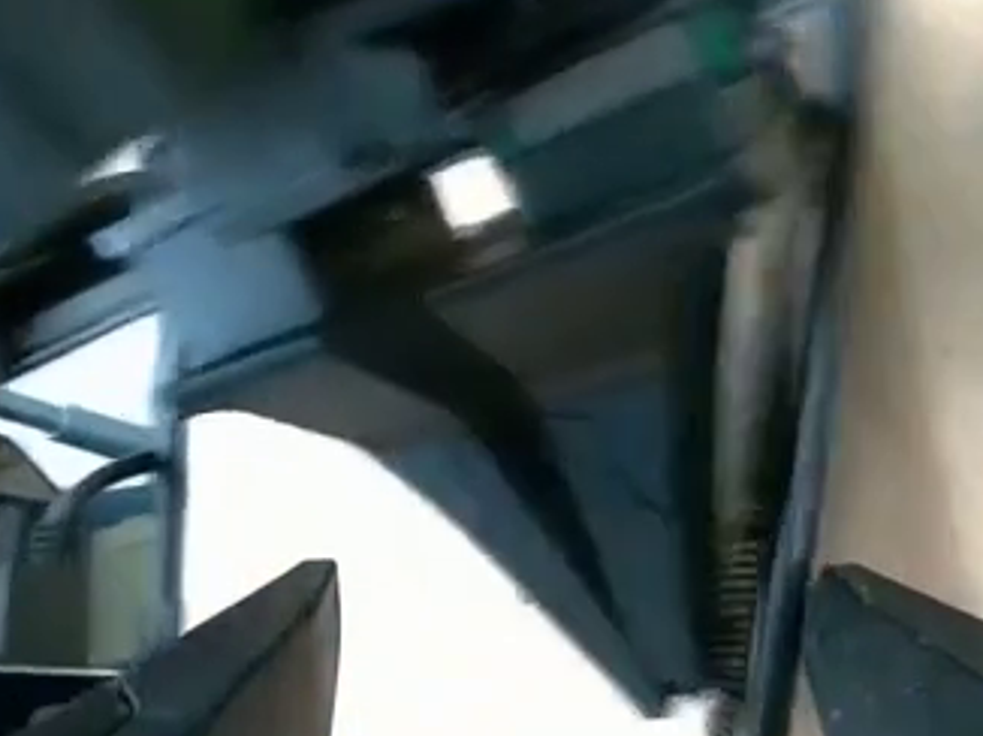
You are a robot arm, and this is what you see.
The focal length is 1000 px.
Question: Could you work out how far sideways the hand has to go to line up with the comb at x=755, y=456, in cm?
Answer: right by 2.7

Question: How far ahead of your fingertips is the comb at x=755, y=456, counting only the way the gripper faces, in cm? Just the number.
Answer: 2.7

